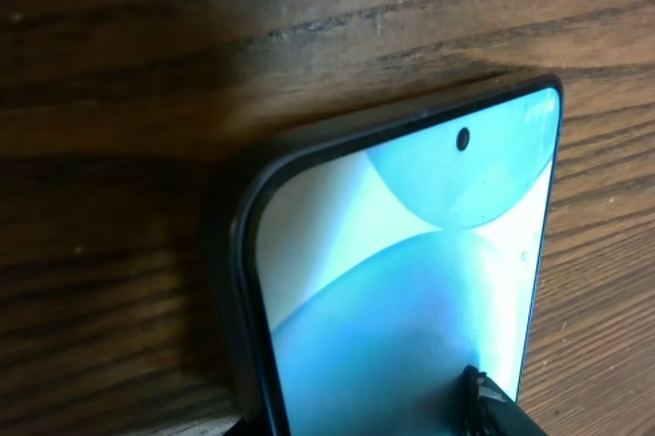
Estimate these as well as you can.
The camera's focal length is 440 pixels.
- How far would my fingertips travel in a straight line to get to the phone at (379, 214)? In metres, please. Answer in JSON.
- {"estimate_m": 0.046}
